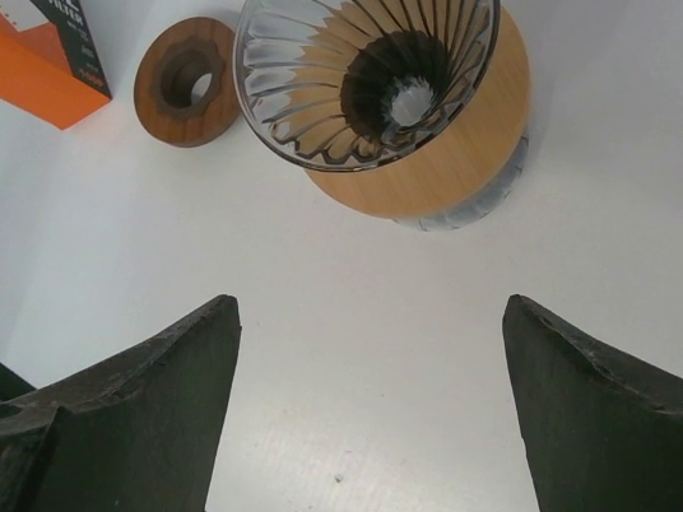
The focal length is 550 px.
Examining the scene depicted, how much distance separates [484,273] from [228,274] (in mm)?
186

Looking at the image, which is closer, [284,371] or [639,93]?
[639,93]

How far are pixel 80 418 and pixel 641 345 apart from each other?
0.988 feet

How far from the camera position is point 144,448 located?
90 millimetres

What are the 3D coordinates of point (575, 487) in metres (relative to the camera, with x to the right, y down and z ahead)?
(0.042, 0.041, 0.095)

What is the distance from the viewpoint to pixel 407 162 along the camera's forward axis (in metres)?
0.252

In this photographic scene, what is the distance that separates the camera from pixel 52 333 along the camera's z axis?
0.472m

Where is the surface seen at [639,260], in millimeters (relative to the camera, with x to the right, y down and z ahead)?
(169, 3, 301)

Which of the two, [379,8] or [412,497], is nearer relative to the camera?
[379,8]

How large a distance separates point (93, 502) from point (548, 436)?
82 mm

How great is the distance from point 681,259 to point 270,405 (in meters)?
0.273

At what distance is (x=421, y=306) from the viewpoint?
34.9 cm

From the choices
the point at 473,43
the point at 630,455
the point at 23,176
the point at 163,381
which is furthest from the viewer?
the point at 23,176

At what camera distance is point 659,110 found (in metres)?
0.305

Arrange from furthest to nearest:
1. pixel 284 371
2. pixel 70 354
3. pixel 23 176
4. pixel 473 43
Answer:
pixel 23 176 → pixel 70 354 → pixel 284 371 → pixel 473 43

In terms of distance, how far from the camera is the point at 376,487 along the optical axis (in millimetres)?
346

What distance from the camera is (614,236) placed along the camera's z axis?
0.308 metres

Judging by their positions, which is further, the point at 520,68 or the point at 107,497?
the point at 520,68

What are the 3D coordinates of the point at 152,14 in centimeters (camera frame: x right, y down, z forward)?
(-16.1, -20.6, 47.3)

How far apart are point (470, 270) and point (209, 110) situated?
8.64 inches

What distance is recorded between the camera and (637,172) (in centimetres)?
30.6

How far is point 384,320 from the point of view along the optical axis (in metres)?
0.357

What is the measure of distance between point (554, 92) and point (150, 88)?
0.295 m
